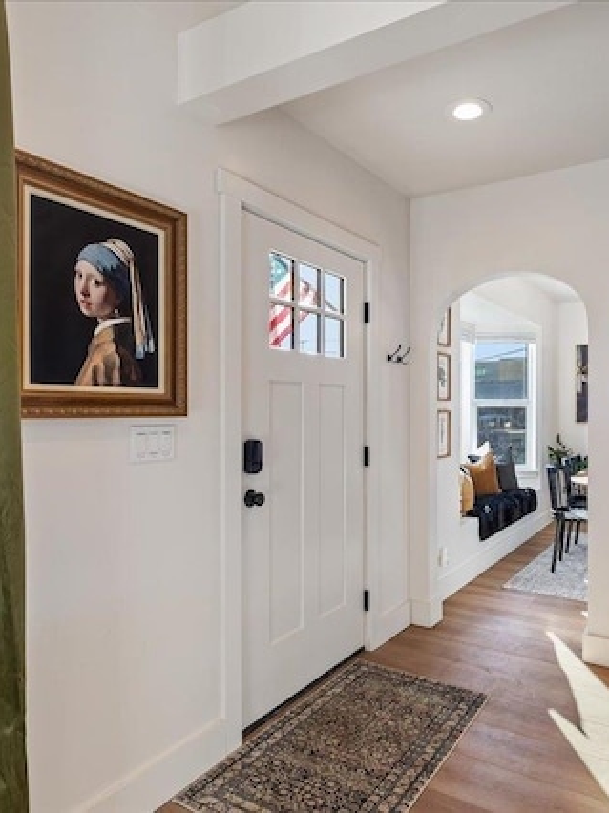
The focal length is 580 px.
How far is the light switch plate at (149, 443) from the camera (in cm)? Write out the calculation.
Opposite edges: (129, 442), (176, 442)
Actual span ≈ 14.6 cm
Apparent span = 176 - 129 = 47 px
Depth = focal length × actual span / apparent span = 580 × 14.6 / 47 = 180.2 cm
